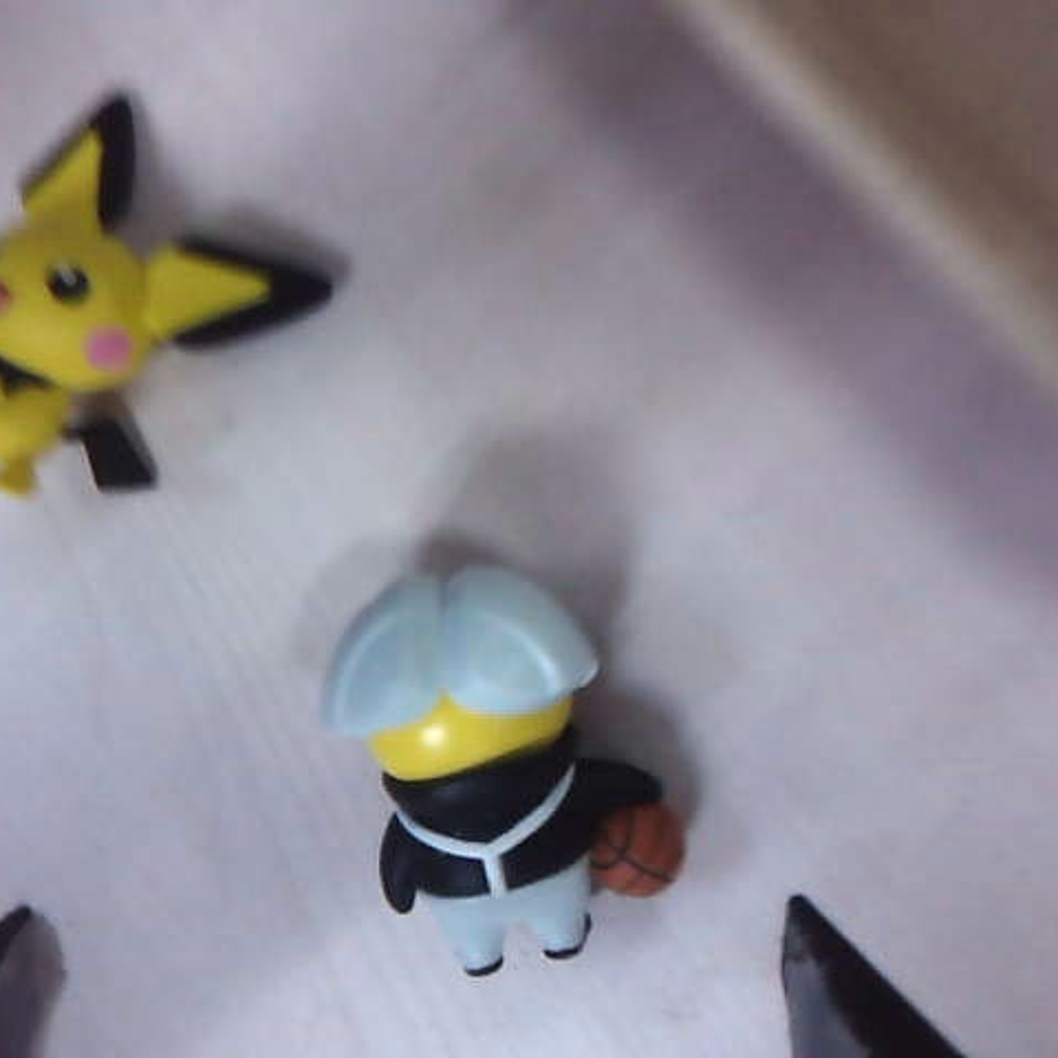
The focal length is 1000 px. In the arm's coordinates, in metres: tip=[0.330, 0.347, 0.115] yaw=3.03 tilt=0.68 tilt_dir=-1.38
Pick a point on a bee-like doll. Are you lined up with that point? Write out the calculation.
Bee-like doll: at (481, 761)
Spot straight below the gripper: (538, 819)
Gap right in the picture ≈ -0.007 m
Gap up in the picture ≈ 0.008 m
Picture right, in the arm's axes = (cos(yaw), sin(yaw)) = (cos(3.03), sin(3.03)) = (-0.994, 0.111)
Picture up, in the arm's axes = (-sin(yaw), cos(yaw)) = (-0.111, -0.994)
Move = gap right · picture right + gap up · picture up = -0.007 · (-0.994, 0.111) + 0.008 · (-0.111, -0.994) = (0.006, -0.009) m
Goal = tip + move = (0.330, 0.347) + (0.006, -0.009) = (0.336, 0.338) m
Length of the move = √(0.006² + (-0.009)²) = 0.011 m
Lined up (within 0.02 m)? 0.011 < 0.02, so yes
